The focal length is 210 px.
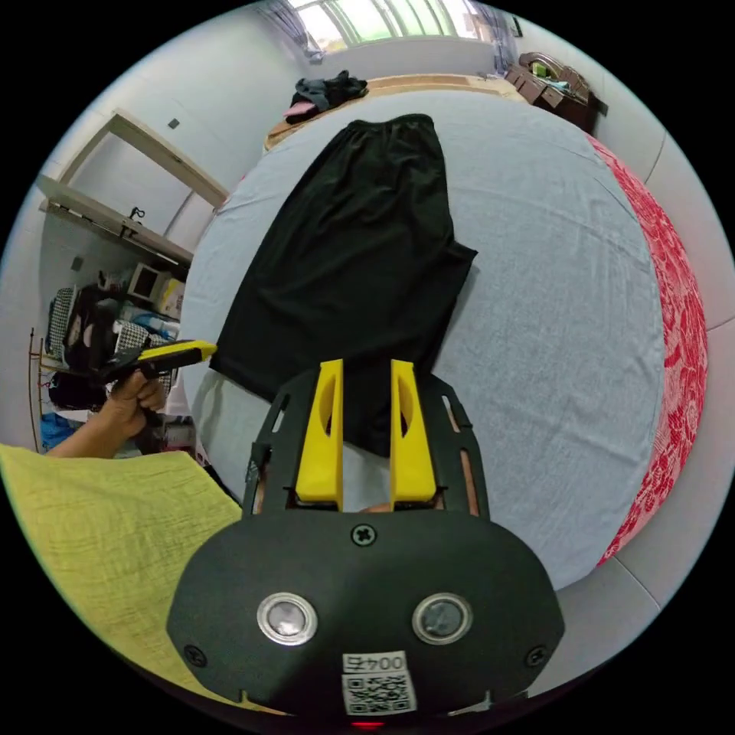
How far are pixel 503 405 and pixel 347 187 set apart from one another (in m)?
0.476

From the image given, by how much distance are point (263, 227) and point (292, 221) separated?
12.6cm

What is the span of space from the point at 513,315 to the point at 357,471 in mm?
307

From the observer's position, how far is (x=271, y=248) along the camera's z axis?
370mm

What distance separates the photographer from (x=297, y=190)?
36.8 cm

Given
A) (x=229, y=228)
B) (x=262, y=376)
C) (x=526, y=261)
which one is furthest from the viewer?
(x=229, y=228)

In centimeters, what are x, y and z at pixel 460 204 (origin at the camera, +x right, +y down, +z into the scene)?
(15.9, -29.6, 28.6)

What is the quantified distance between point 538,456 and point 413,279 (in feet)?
0.972

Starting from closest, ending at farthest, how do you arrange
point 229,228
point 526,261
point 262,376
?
point 526,261
point 262,376
point 229,228

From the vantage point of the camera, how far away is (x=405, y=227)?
298 millimetres

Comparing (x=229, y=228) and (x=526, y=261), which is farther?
(x=229, y=228)

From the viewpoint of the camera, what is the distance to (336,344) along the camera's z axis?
1.013 feet

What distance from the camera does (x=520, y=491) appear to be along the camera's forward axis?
0.711ft

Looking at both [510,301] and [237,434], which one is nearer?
[510,301]

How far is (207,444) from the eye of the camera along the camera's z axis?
38.4 centimetres

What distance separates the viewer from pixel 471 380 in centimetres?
25.6

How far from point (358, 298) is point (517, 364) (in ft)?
0.796

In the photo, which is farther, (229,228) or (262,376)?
(229,228)

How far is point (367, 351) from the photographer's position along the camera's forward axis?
29.2 cm

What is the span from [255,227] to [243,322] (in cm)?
28.3

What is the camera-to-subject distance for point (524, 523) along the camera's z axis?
0.206 m

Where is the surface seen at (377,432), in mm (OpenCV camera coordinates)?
(9, 78, 278)

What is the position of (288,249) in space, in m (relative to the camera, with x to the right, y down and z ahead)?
(-0.158, -0.237, 0.356)
